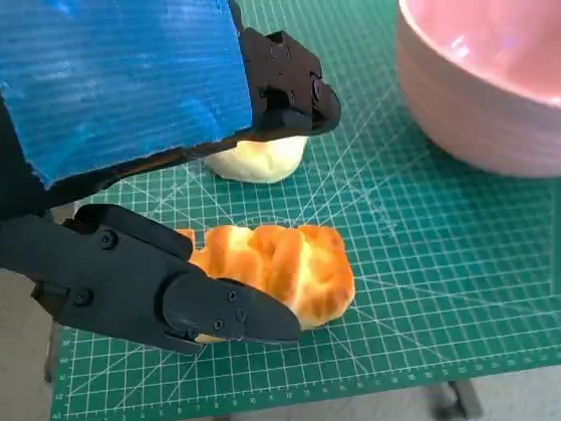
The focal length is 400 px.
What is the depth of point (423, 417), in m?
0.79
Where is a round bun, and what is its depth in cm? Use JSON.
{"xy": [258, 158], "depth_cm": 25.9}
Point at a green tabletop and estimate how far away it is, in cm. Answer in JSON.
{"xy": [464, 260], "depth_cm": 25.4}
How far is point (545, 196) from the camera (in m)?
0.28
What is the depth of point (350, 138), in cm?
31.2
